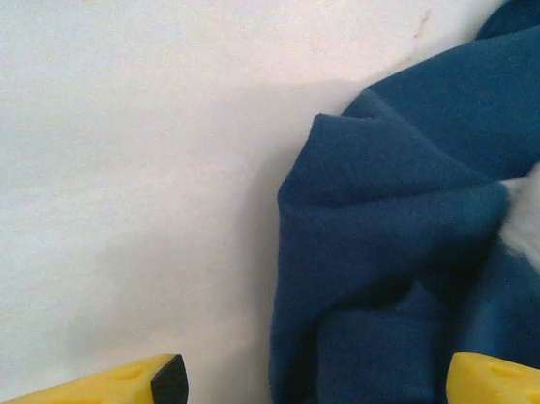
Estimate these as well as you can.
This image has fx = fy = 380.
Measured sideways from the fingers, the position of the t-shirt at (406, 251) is 3 cm to the right.
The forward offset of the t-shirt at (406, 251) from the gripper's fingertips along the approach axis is 4 cm.
